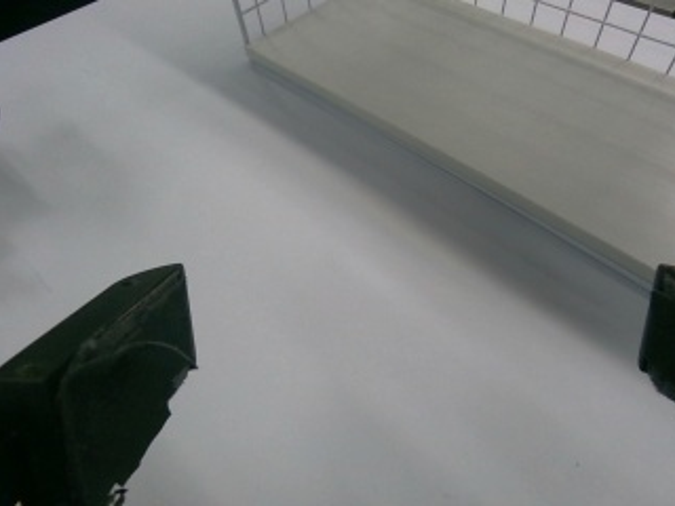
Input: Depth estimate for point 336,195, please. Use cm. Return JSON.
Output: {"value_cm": 27.5}
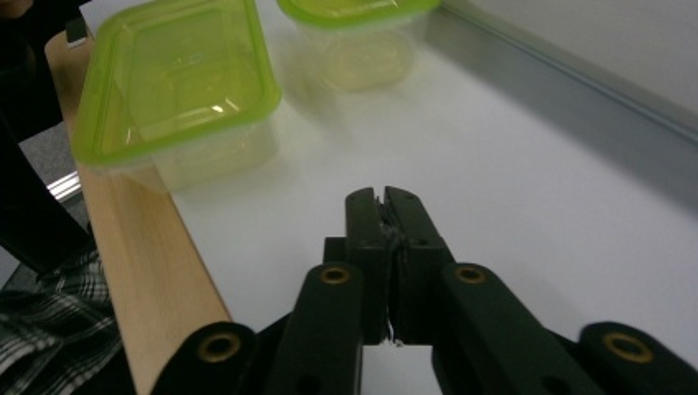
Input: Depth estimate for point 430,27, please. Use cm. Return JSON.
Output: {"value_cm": 27.6}
